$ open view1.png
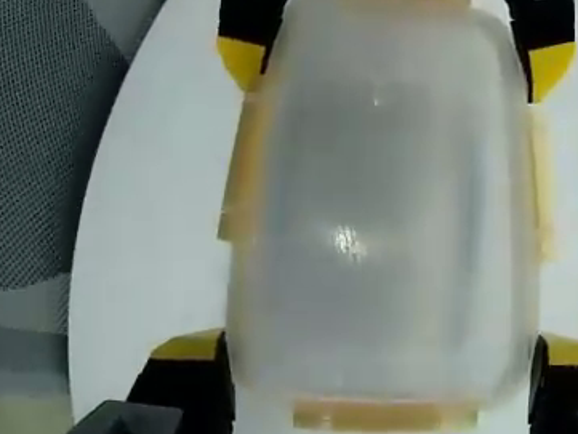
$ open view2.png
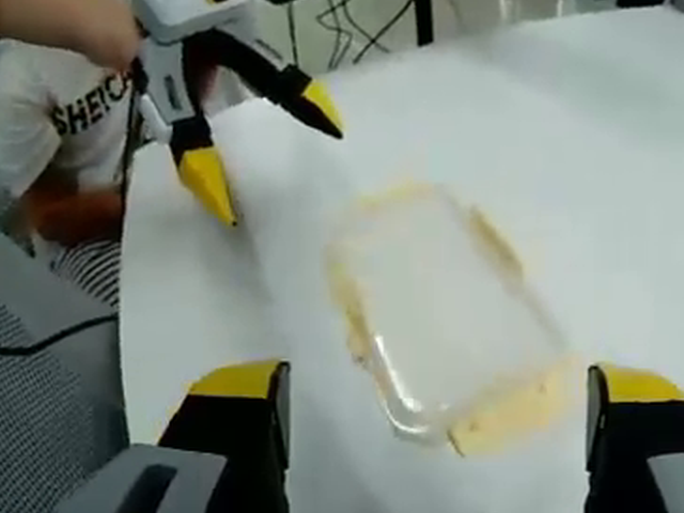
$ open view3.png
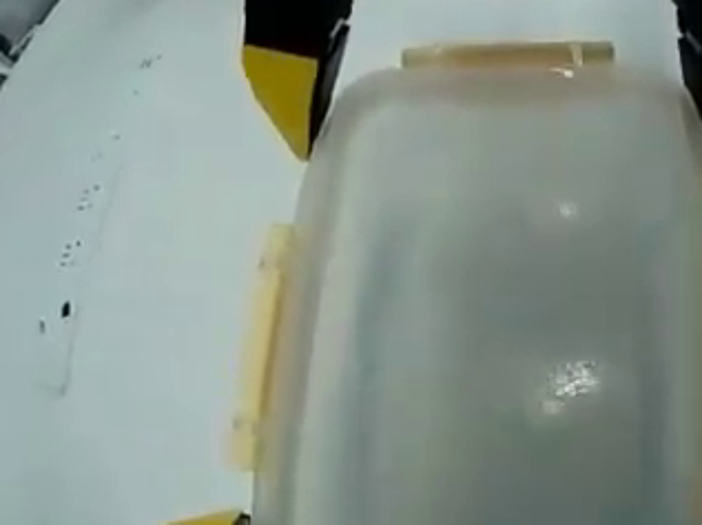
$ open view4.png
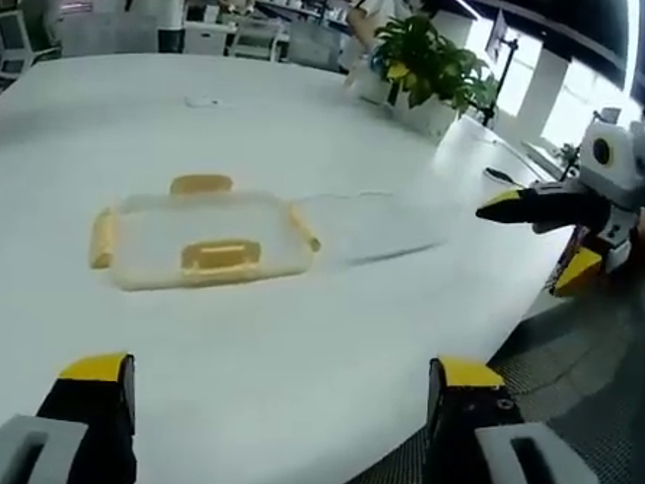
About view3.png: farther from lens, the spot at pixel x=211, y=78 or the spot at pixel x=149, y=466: The spot at pixel x=211, y=78
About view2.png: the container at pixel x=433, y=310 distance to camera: 237 millimetres
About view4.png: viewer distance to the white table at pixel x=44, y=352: 129 millimetres
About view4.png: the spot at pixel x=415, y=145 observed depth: 703 millimetres
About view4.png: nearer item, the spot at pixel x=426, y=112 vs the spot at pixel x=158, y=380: The spot at pixel x=158, y=380
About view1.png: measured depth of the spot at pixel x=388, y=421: 101 millimetres
